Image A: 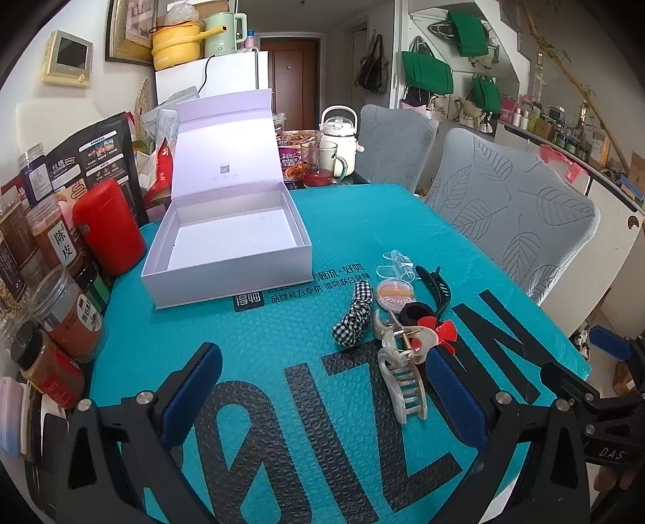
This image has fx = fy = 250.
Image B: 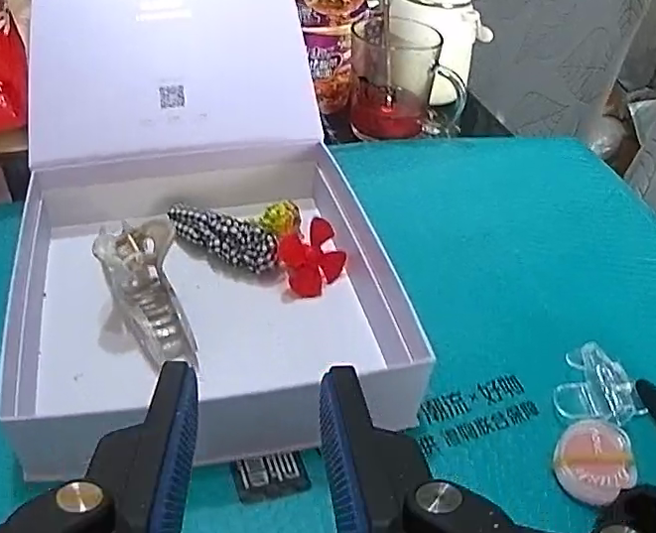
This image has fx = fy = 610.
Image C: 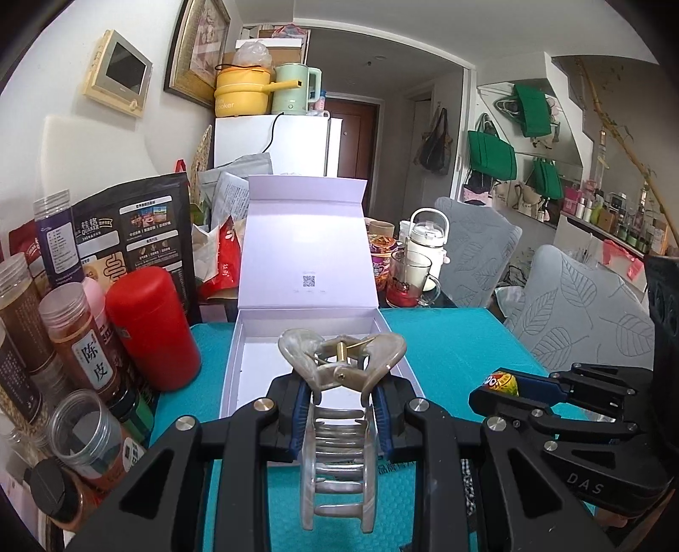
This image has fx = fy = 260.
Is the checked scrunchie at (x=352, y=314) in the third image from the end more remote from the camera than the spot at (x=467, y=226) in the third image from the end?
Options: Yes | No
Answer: No
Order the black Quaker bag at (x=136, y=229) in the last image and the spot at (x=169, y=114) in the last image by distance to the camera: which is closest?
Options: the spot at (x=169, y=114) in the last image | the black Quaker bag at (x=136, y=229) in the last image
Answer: the black Quaker bag at (x=136, y=229) in the last image
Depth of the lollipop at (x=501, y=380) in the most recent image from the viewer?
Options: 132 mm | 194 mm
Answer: 132 mm
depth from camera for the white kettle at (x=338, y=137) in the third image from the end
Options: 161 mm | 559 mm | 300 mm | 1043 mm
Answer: 559 mm
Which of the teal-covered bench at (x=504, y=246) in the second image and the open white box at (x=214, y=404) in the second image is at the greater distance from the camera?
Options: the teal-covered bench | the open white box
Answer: the teal-covered bench
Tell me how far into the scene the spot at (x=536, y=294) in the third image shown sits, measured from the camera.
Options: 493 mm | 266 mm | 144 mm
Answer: 493 mm
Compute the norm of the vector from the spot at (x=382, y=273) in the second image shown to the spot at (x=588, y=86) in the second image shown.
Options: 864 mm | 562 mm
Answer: 562 mm
